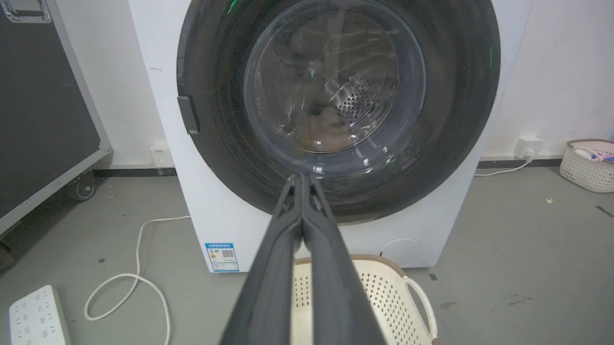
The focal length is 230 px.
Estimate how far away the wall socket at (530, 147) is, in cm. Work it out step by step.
Real size ~ 11.1 cm
Opposite edges: (514, 147), (540, 147)
Apparent size = 540 - 514 = 26 px
Distance from the camera = focal length * real size / apparent size = 230 * 11.1 / 26 = 98.2 cm
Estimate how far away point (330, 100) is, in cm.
44.3
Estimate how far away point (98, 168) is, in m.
1.092
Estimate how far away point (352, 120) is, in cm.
46.0
